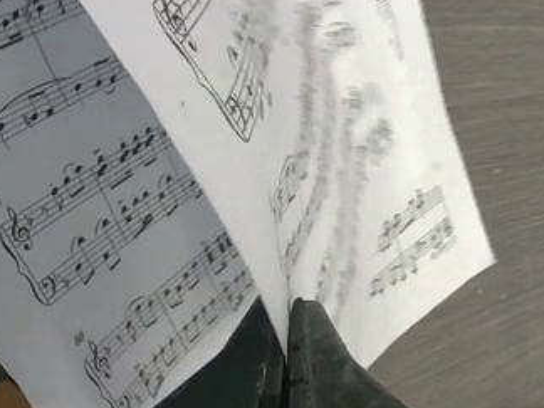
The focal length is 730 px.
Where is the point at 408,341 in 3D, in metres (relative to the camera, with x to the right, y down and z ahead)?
(0.060, 0.060, 0.311)

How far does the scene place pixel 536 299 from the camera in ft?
1.24

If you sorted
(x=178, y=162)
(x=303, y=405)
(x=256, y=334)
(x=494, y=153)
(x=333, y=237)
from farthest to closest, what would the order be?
(x=494, y=153)
(x=333, y=237)
(x=178, y=162)
(x=256, y=334)
(x=303, y=405)

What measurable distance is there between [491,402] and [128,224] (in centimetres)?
23.2

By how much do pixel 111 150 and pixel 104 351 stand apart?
5.7 cm

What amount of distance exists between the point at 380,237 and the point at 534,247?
0.12 m

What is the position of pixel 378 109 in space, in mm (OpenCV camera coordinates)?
(41, -36, 280)

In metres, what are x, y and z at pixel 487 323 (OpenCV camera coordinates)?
(0.106, 0.059, 0.350)

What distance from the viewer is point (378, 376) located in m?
0.30

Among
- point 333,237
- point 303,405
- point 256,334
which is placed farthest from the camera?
point 333,237

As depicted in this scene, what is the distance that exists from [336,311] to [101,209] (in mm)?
107

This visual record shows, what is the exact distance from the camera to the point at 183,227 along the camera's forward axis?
0.22 meters

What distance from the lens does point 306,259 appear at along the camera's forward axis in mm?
256

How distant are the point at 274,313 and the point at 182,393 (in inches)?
1.50

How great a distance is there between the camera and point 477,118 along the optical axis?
0.33 m

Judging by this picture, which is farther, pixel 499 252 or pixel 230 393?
pixel 499 252

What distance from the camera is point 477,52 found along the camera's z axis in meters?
0.32

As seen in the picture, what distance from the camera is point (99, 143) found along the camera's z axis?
205 mm

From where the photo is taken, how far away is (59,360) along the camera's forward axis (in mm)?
197

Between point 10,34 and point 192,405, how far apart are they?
130 millimetres

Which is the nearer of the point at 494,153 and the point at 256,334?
the point at 256,334

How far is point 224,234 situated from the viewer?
0.774 feet

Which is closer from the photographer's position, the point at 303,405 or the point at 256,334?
the point at 303,405
